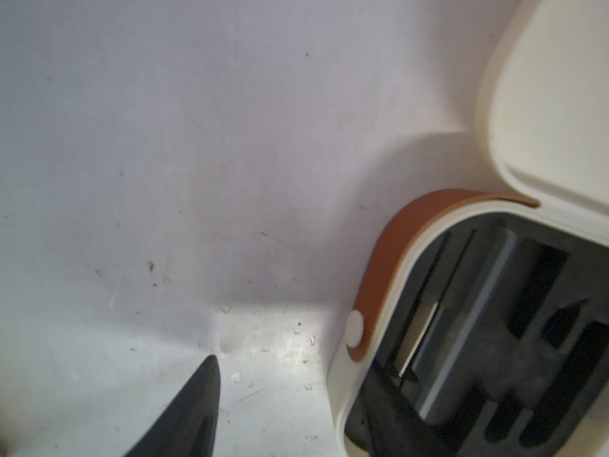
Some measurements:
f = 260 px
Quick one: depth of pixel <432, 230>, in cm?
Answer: 7.9cm.
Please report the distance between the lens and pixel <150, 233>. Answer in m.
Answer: 0.091m.
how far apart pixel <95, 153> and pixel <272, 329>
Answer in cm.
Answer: 8.7cm.
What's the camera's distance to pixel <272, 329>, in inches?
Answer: 4.1in.
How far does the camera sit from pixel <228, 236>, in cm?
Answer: 9.3cm.
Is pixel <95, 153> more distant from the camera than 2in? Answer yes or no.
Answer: Yes.
